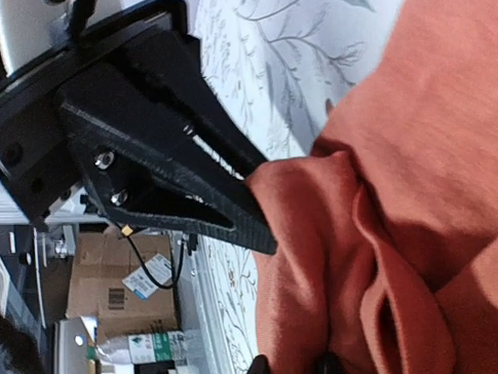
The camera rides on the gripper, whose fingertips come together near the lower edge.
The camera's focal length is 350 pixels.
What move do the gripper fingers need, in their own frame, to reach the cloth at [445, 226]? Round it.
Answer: Right: 0.03 metres; up: 0.05 metres; back: 0.01 metres.
